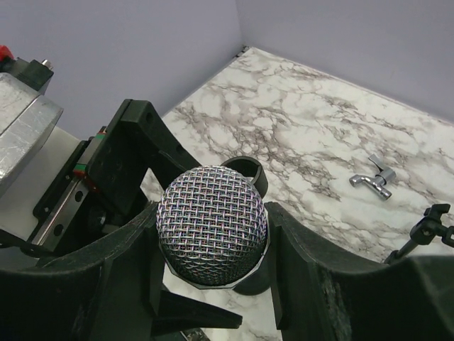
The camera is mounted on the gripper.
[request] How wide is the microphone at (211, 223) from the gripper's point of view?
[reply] around 1.8 inches
